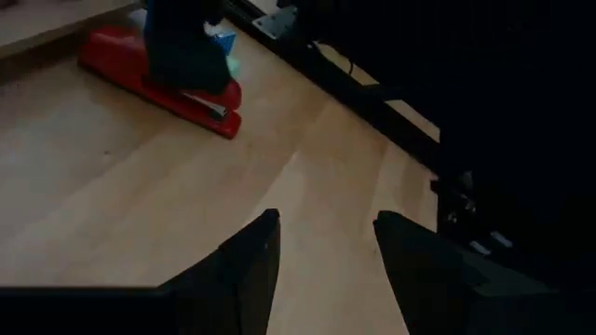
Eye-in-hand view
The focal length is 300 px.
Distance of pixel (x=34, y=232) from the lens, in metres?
I'd say 0.224 metres.
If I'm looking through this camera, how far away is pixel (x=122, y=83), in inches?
It's roughly 13.1 inches from the lens.
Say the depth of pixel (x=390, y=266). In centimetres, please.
The camera is 9.4 centimetres from pixel (x=390, y=266).
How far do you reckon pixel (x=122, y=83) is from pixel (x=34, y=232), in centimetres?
About 18.0 centimetres apart.
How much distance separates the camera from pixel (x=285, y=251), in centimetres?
The camera is 31.8 centimetres from pixel (x=285, y=251).
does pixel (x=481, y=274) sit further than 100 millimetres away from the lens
No
